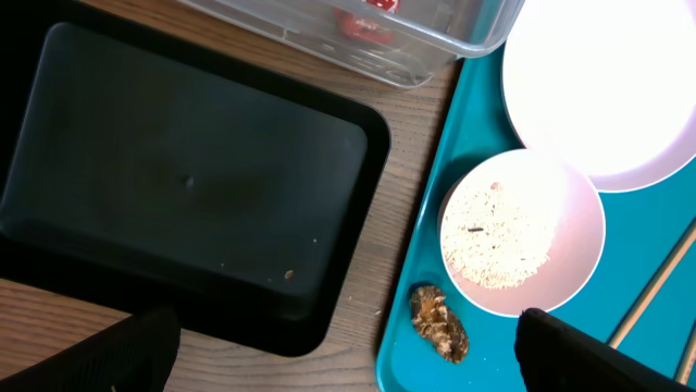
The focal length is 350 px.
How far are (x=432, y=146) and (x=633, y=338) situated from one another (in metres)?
0.253

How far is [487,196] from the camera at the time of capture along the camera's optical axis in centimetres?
27.5

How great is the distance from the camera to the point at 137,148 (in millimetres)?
265

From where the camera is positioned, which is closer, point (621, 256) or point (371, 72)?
point (371, 72)

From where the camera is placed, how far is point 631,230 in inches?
11.92

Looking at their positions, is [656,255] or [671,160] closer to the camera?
[671,160]

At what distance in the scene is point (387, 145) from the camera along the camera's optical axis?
0.245m

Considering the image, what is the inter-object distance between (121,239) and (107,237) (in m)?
0.011

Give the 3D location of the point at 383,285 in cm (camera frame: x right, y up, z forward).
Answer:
(2.8, -7.3, 29.4)

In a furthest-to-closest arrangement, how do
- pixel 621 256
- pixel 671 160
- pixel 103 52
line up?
pixel 621 256 > pixel 671 160 > pixel 103 52

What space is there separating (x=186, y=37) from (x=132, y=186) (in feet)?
0.393

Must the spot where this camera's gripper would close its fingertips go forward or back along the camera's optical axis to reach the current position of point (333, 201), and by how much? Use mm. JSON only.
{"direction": "forward", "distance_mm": 186}

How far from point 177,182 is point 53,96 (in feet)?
0.351

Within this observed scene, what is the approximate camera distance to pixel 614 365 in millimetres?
64

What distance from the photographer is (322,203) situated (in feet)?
0.919

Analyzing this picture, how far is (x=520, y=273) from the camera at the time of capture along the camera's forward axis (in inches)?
10.93

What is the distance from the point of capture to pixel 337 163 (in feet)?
0.912

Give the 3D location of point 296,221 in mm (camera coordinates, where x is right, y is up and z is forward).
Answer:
(-42, -19, 280)

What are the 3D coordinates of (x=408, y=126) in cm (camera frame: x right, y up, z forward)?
(4.7, 5.6, 28.3)

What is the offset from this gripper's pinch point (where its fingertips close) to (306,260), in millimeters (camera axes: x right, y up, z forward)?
(-34, -17, 189)

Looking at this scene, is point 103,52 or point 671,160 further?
point 671,160

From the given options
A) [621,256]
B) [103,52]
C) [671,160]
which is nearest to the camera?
[103,52]

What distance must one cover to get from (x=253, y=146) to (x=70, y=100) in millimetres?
137

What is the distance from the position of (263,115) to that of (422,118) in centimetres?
12.5

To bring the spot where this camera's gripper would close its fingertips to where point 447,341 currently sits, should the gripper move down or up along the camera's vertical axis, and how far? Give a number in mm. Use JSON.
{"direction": "down", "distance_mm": 77}

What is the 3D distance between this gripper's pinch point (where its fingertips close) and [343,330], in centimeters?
21.4

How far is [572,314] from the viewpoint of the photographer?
30.6 cm
